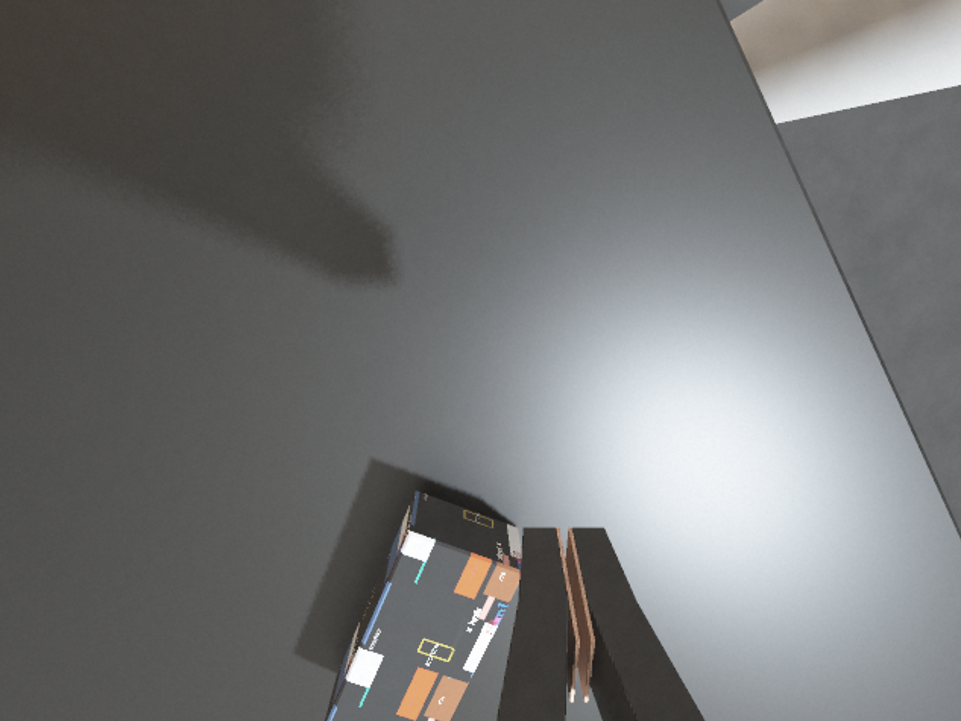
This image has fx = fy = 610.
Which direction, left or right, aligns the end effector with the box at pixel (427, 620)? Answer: left
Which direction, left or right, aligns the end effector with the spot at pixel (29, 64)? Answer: left
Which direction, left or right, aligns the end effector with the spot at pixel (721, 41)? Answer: right
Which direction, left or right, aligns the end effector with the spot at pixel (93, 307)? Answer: left
